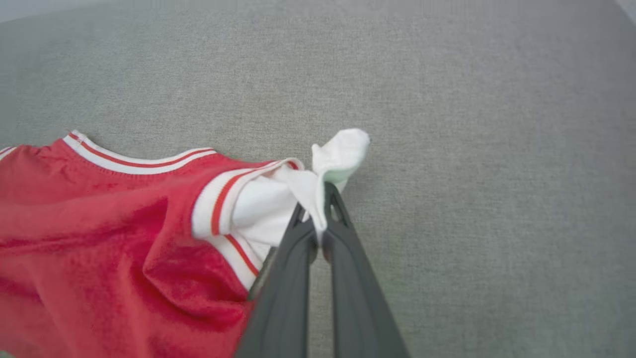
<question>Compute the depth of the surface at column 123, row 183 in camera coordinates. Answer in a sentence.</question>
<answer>Its depth is about 19 centimeters.</answer>
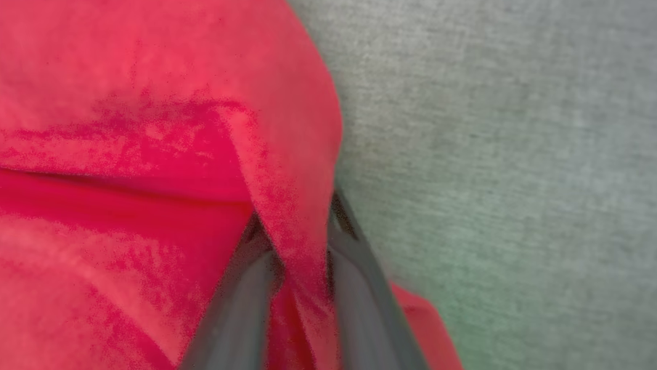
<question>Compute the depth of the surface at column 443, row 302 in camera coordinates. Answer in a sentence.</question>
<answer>Its depth is about 10 centimeters.</answer>
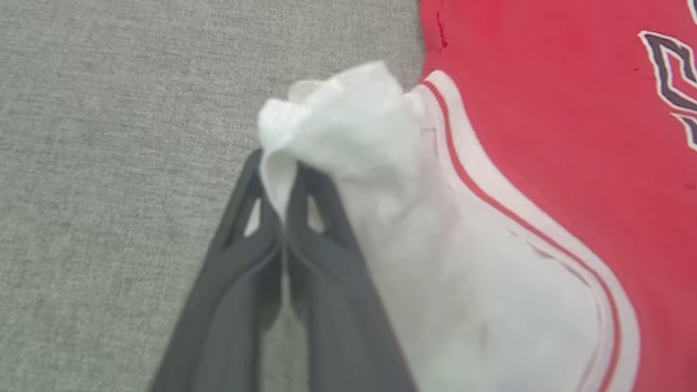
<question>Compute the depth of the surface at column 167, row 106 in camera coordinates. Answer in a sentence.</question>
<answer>Its depth is about 18 centimeters.</answer>
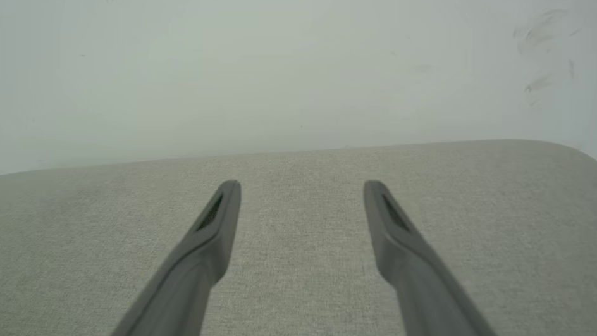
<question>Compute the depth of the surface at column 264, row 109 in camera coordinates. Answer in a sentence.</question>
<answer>Its depth is about 62 centimeters.</answer>
